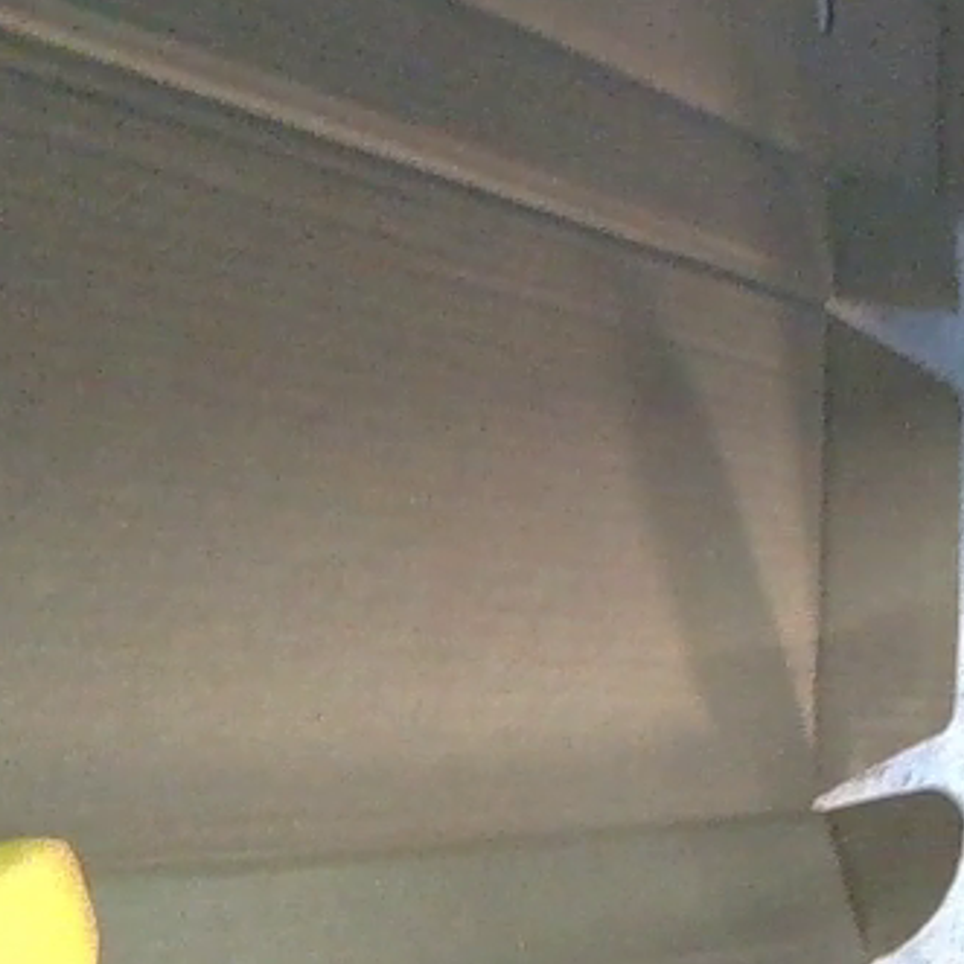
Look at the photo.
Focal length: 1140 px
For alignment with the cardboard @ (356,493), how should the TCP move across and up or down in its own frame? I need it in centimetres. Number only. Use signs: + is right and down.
[-6.8, 4.8]
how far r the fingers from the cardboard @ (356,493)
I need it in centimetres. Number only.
18.6
